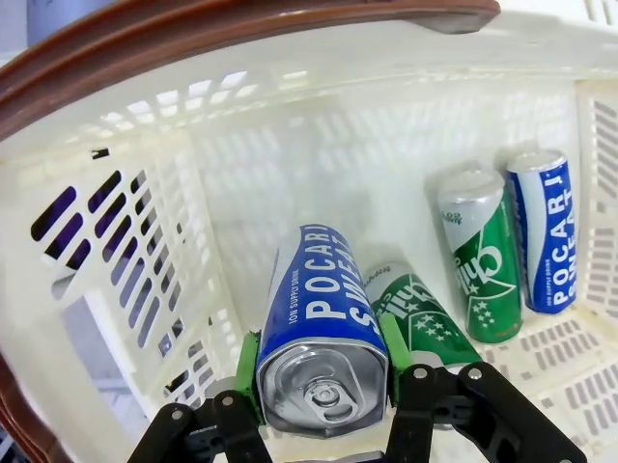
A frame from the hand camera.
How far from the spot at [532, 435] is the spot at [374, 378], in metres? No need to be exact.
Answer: 0.06 metres
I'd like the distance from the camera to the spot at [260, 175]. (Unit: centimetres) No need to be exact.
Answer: 25 centimetres
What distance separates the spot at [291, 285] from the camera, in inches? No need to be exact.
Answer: 6 inches
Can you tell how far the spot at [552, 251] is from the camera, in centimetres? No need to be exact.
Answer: 24 centimetres
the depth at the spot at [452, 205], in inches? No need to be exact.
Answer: 9 inches
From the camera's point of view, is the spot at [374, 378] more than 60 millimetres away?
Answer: yes
